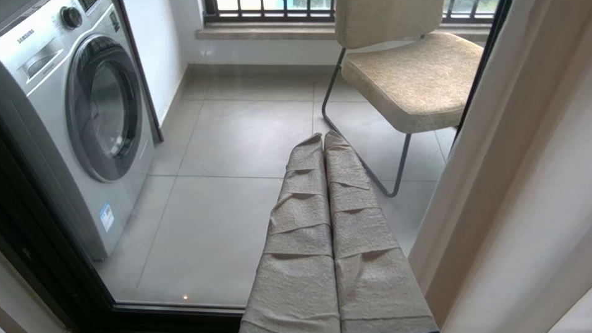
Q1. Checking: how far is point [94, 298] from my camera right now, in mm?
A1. approximately 1117 mm

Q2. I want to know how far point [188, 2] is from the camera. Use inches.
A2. approximately 77.7 in

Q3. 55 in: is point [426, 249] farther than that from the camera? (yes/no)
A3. no

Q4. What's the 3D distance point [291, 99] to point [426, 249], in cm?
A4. approximately 158.8 cm

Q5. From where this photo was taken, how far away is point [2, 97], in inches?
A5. approximately 35.6 in

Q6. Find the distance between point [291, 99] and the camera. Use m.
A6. approximately 2.069 m

